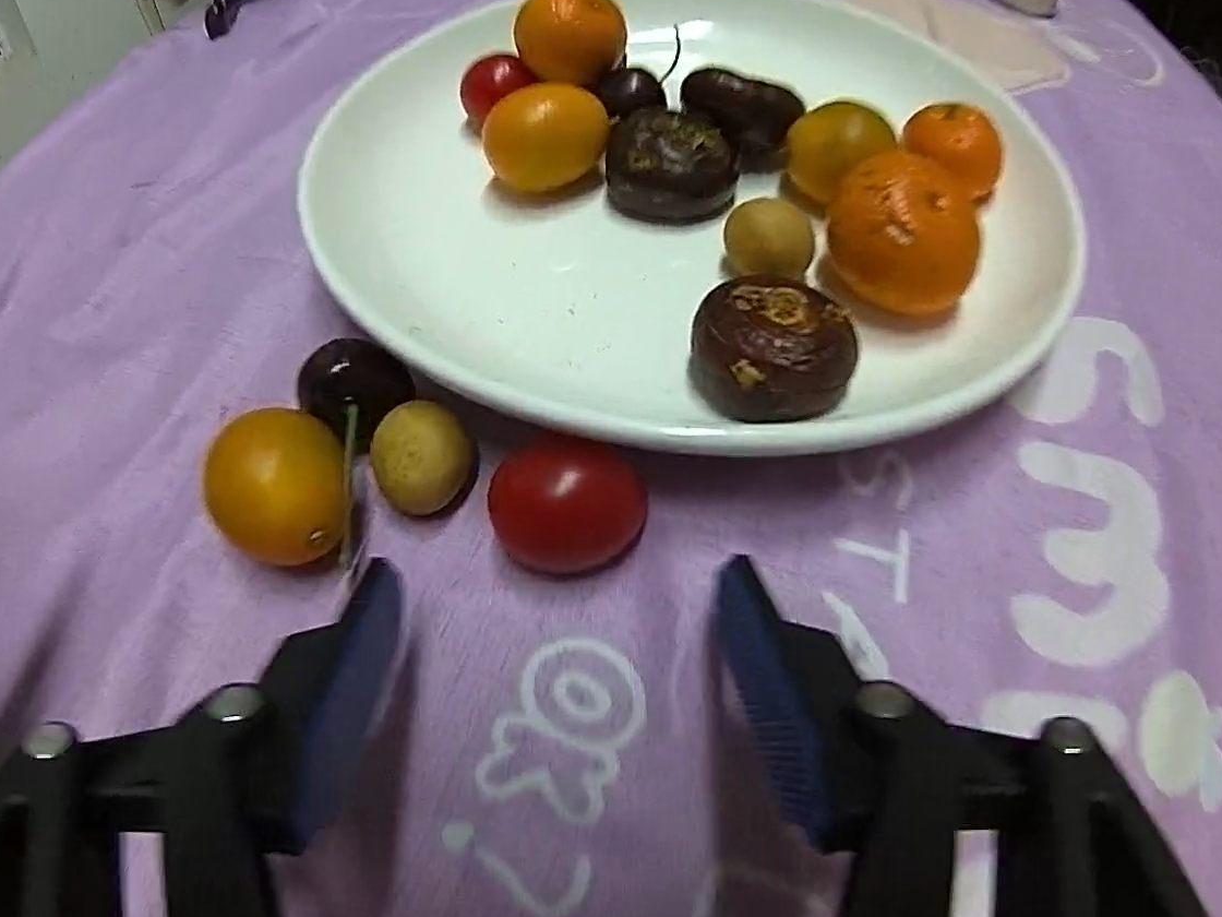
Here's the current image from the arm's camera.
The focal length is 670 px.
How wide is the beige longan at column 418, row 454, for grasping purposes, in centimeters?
2.4 cm
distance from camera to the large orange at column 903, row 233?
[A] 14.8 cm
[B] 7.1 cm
[A] 14.8 cm
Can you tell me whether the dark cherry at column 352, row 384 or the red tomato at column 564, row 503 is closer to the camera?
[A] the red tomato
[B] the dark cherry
[A] the red tomato
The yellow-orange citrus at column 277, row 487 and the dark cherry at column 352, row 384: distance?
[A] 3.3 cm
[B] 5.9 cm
[A] 3.3 cm
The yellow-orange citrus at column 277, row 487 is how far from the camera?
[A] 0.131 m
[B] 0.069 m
[A] 0.131 m
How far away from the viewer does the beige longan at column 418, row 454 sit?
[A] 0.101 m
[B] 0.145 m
[B] 0.145 m
